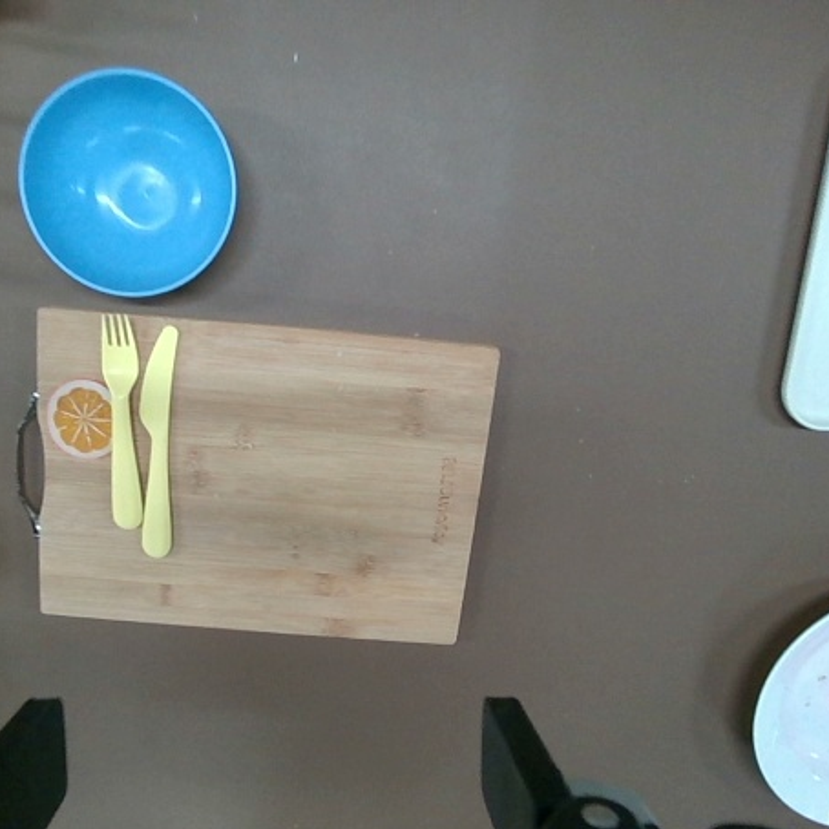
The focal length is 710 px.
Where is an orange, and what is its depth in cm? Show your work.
Pixel: (77, 409)
Opposite edges: (79, 380), (79, 457)
Apparent span = 457 - 380 = 77 px
Real span ~ 5.6 cm
Depth = focal length * real span / apparent span = 710 * 5.6 / 77 = 51.6 cm
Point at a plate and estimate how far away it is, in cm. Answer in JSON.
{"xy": [815, 762], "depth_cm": 60.5}
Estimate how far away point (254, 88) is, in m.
0.475
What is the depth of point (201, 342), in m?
0.503
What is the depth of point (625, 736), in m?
0.607
